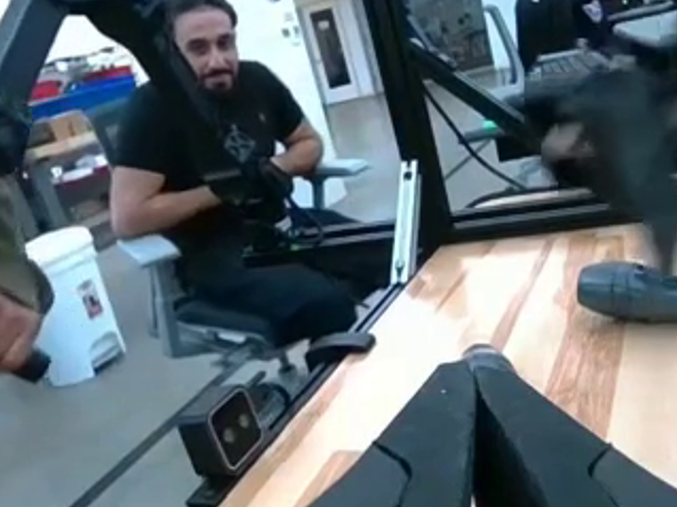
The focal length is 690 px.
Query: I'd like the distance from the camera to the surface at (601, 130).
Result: approx. 25.3 cm
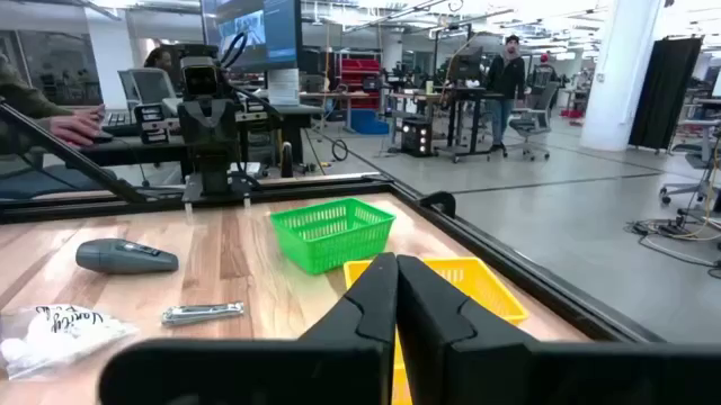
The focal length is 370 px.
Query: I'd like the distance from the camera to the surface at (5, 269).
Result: approx. 47.0 cm
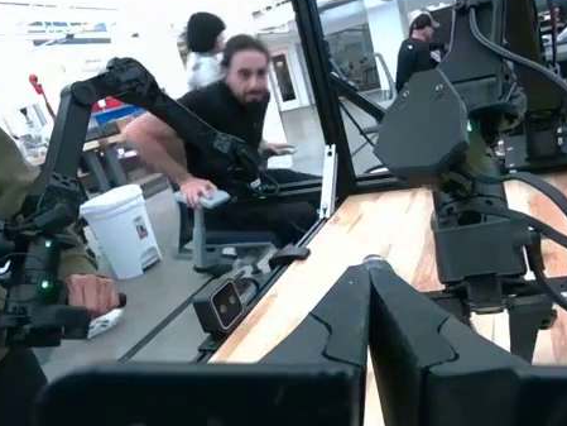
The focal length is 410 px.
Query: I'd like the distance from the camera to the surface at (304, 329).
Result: approx. 6.8 cm
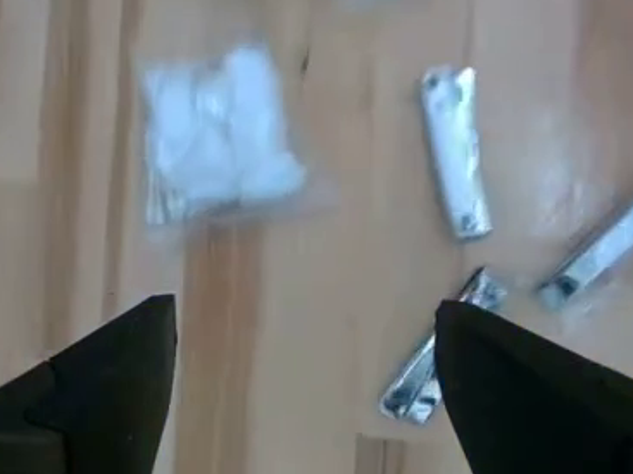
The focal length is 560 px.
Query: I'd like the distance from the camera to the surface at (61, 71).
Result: approx. 28.3 cm
